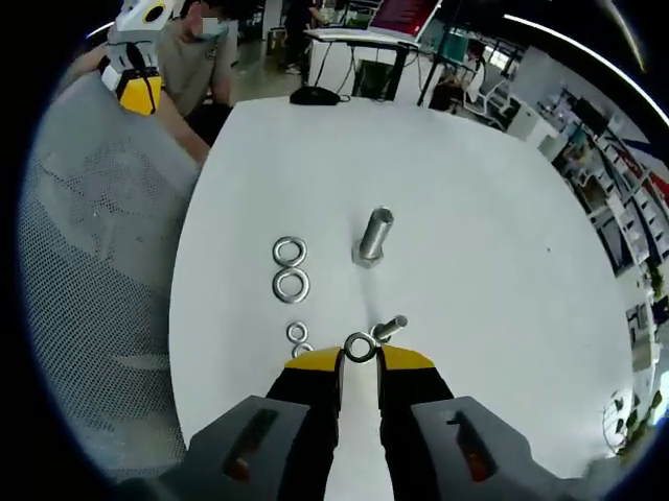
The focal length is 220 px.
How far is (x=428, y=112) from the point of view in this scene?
50.1 centimetres

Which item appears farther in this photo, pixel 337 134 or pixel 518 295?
pixel 337 134

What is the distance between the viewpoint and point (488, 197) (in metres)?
0.337

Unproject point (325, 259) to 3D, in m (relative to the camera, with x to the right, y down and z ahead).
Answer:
(-0.026, 0.009, 0.225)

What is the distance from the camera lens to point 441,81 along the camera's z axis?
1.699 meters

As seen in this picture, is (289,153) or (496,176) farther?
(496,176)

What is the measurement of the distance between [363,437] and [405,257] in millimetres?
192

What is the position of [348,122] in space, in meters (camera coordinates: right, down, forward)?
(-0.005, -0.251, 0.383)

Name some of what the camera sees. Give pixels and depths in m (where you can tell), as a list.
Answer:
- mesh chair (93, 270)
- small steel washer (360, 347)
- white table (470, 209): 0.308 m
- bigger bolt (372, 235): 0.193 m
- small threaded stud (390, 329): 0.160 m

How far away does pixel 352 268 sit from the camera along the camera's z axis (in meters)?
0.224

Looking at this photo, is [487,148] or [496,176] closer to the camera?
[496,176]

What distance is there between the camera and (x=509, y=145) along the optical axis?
544 mm

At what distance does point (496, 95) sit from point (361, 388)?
4.131m

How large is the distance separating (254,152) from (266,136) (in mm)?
53

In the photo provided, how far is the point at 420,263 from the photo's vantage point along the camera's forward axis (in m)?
0.241

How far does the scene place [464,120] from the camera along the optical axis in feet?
1.789

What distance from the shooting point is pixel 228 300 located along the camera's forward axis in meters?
0.185

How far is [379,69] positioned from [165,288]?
2522 millimetres
